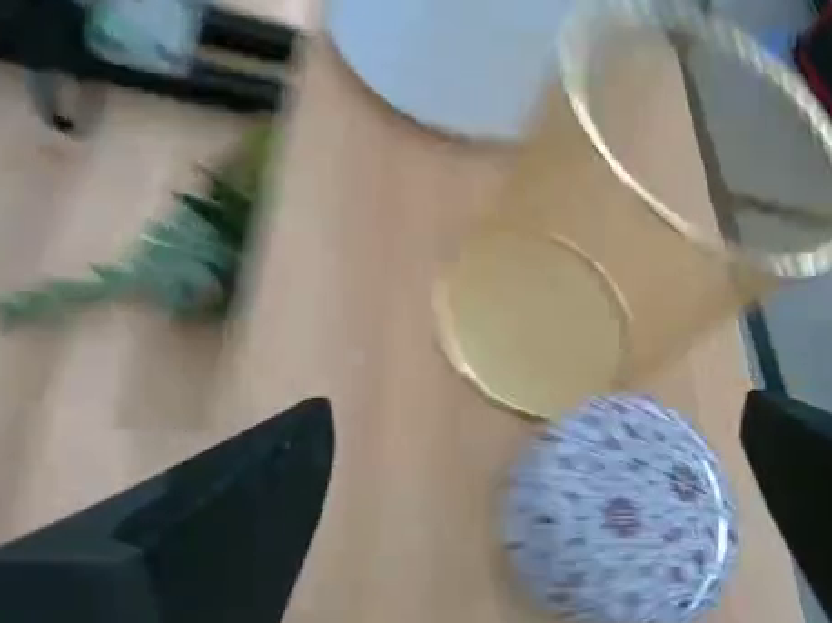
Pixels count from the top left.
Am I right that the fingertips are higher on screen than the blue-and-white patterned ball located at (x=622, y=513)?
yes

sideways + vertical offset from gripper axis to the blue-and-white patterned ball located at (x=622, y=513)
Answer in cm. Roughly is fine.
right by 2 centimeters and down by 4 centimeters

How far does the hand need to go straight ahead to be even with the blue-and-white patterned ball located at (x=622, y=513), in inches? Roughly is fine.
~1 inch

